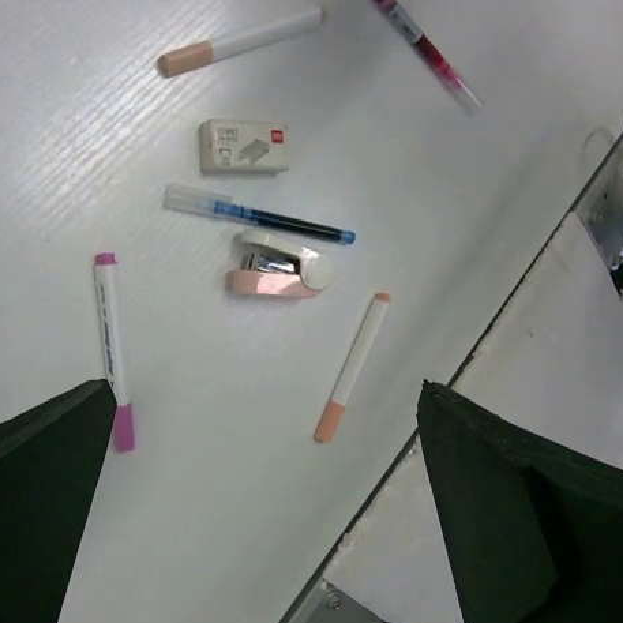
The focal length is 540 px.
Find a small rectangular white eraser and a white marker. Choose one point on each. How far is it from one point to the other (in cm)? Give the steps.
Small rectangular white eraser: pixel (235, 146), depth ≈ 33.4 cm
White marker: pixel (105, 262), depth ≈ 31.6 cm
Gap in the image plane ≈ 10.6 cm
Depth gap = 33.4 - 31.6 = 1.8 cm
Distance = √(gap in the image plane² + depth gap²) = √(10.6² + 1.8²) = 10.8 cm
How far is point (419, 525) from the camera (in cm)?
46.5
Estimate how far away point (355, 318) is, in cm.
41.2
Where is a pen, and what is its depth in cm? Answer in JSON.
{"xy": [184, 198], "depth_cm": 33.2}
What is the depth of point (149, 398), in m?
0.343
